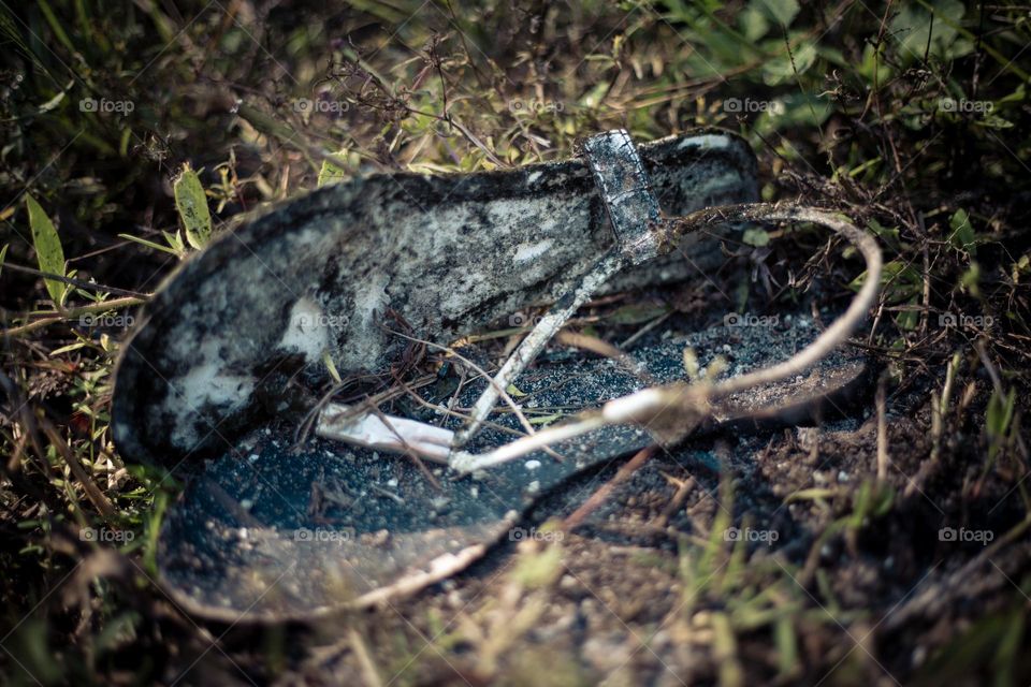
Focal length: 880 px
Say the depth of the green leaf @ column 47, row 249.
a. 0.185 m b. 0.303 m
b
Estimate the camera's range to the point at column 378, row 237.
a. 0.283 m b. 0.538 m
a
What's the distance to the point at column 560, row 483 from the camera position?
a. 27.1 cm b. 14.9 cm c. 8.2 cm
a
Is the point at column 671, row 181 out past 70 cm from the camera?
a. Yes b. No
b
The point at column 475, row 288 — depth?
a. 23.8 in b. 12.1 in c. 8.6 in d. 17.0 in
b
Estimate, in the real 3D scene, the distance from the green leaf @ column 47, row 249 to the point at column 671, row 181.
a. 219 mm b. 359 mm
a
